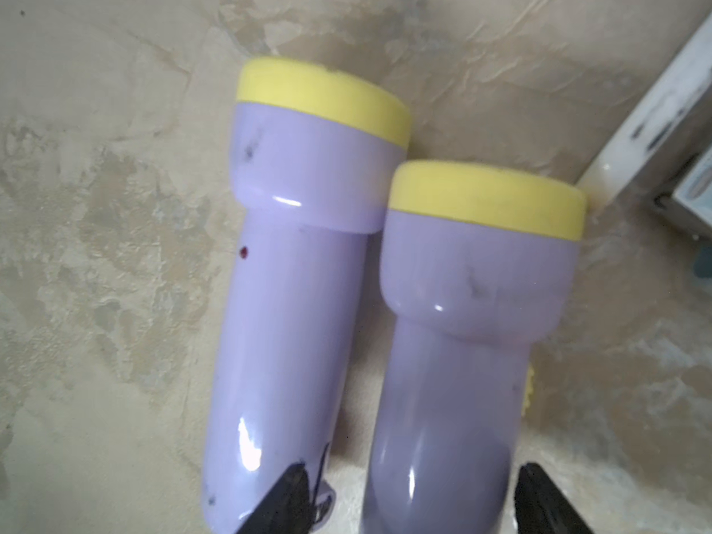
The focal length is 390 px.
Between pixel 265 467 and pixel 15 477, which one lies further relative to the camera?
pixel 15 477

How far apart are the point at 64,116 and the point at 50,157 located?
19 mm

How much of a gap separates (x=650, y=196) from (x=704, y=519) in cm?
8.3

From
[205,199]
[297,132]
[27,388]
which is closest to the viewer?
[297,132]

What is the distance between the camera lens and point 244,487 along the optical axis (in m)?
0.107

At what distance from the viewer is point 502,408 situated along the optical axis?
3.13 inches

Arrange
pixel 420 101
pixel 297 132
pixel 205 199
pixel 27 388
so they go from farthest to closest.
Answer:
1. pixel 27 388
2. pixel 205 199
3. pixel 420 101
4. pixel 297 132

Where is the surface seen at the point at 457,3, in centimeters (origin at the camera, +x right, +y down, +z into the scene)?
(3.2, -7.6, 11.7)

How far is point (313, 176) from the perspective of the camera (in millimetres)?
93

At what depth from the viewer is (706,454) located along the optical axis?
0.295 ft

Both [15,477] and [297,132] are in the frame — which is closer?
[297,132]

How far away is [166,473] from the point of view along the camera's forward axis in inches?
6.71

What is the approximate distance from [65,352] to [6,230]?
6.4 centimetres

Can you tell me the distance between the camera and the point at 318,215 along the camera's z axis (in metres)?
0.095

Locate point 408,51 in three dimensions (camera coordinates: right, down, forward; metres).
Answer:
(0.018, -0.064, 0.124)

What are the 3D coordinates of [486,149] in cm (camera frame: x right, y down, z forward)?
(4.0, -3.3, 11.3)

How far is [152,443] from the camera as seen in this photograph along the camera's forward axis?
0.173 meters

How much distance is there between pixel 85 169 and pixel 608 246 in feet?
0.678

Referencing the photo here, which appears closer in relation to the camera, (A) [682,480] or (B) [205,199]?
(A) [682,480]

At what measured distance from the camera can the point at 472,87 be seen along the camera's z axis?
11.5 cm

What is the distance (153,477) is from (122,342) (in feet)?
0.176

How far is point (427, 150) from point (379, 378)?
71 millimetres

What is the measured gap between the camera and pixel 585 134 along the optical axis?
0.331 ft
